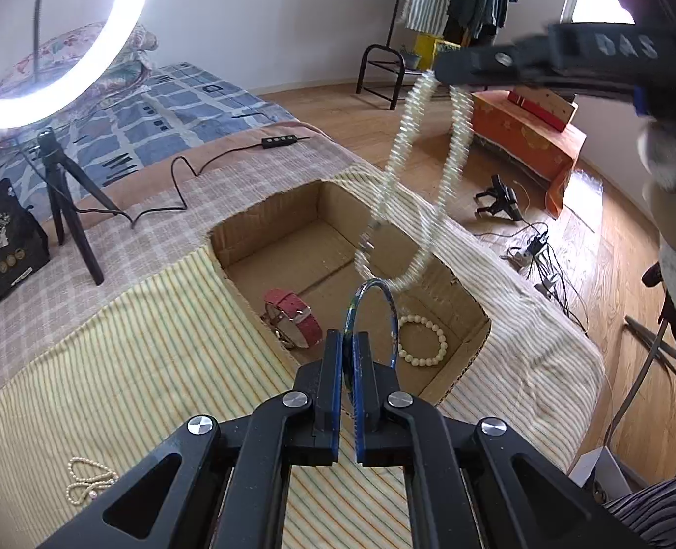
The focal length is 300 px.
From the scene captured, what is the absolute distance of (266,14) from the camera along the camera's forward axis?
1.161m

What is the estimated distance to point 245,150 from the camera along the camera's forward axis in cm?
50.5

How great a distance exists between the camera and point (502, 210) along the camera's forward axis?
102.3 cm

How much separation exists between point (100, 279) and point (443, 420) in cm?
40.0

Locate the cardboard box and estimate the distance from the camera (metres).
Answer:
[266, 233], 0.345 metres

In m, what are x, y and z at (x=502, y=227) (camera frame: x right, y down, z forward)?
(0.636, -0.179, 1.036)

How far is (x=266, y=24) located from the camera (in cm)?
121.6

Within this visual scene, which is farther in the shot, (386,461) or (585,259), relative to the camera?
(585,259)

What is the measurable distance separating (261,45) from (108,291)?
1.669 metres

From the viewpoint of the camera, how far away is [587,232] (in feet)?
3.862

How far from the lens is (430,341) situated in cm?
30.4

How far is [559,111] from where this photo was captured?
3.970 feet

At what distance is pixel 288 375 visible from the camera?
0.880ft

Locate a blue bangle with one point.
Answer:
(374, 316)

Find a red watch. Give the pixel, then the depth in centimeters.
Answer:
(294,320), 24.4 centimeters

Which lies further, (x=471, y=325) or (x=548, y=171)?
(x=548, y=171)

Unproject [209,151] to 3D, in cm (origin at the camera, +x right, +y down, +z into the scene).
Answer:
(-24.1, -22.5, 49.3)

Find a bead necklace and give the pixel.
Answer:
(416,184)

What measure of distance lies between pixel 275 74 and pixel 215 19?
1.836ft

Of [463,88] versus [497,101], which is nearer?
[463,88]

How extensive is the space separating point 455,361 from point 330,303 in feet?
0.465
